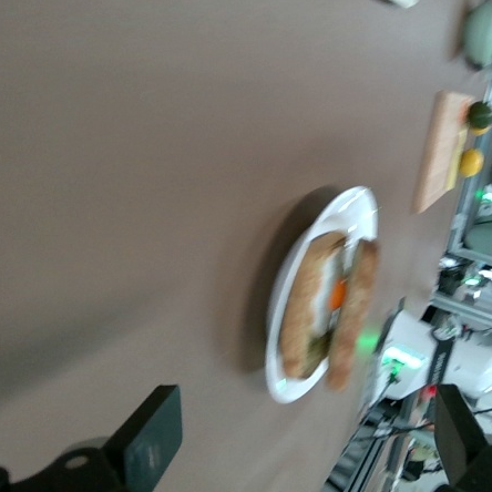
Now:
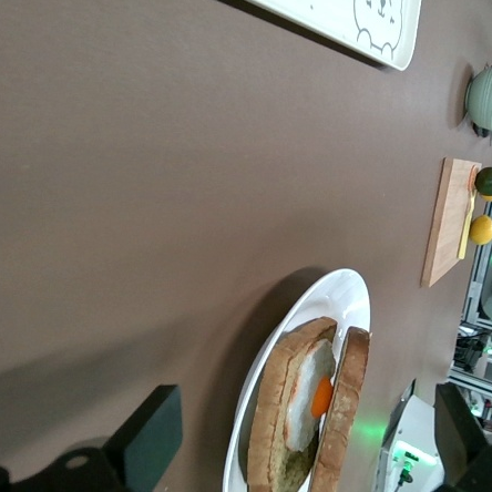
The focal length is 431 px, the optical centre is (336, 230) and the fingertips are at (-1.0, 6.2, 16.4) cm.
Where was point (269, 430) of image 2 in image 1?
[299, 316]
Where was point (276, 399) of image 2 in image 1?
[304, 291]
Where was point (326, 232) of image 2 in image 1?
[339, 156]
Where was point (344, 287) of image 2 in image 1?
[355, 204]
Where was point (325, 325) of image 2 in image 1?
[339, 236]
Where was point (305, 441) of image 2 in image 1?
[324, 328]
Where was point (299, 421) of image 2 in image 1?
[321, 311]
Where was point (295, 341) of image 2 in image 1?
[317, 247]
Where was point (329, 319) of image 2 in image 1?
[340, 233]
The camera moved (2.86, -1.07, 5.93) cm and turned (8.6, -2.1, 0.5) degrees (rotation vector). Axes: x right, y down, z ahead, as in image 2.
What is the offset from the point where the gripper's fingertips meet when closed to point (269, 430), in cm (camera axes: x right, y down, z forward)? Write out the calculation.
In image 1: (299, 316)
Lens distortion: small
Without the rotation = (299, 316) rotated by (-8.6, 2.1, -0.5) degrees = (315, 386)
Shift in x = 315 − 269 = 46 px
Pixels from centre = 315 − 336 = -21 px
Depth = (focal length × move right − pixels from centre × move ahead) ÷ shift = (431 × 2.86 − (-21) × 5.93) ÷ 46 = (1232.66 − (-124.53)) ÷ 46 = 1357.19 ÷ 46 = 29.5 cm
Right of the camera = (x − centre x) × depth ÷ focal length = (269 − 336) × 29.5 ÷ 431 = -4.6 cm
Down from the camera = (y − centre y) × depth ÷ focal length = (430 − 230) × 29.5 ÷ 431 = 13.7 cm
Offset = (right, down, depth) − fingertips = (-4.6, 13.7, 29.5) − (-1.0, 6.2, 16.4) = (-3.6, 7.5, 13.1) cm
If I closed now, would that point be between the fingertips? no
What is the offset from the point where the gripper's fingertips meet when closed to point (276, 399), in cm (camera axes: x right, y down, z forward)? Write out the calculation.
In image 1: (304, 291)
Lens distortion: small
Without the rotation = (304, 291) rotated by (-8.6, 2.1, -0.5) degrees = (320, 359)
Shift in x = 320 − 276 = 44 px
Pixels from centre = 320 − 336 = -16 px
Depth = (focal length × move right − pixels from centre × move ahead) ÷ shift = (431 × 2.86 − (-16) × 5.93) ÷ 44 = (1232.66 − (-94.88)) ÷ 44 = 1327.54 ÷ 44 = 30.2 cm
Right of the camera = (x − centre x) × depth ÷ focal length = (276 − 336) × 30.2 ÷ 431 = -4.2 cm
Down from the camera = (y − centre y) × depth ÷ focal length = (399 − 230) × 30.2 ÷ 431 = 11.8 cm
Offset = (right, down, depth) − fingertips = (-4.2, 11.8, 30.2) − (-1.0, 6.2, 16.4) = (-3.2, 5.6, 13.8) cm
If I closed now, would that point be between the fingertips? no
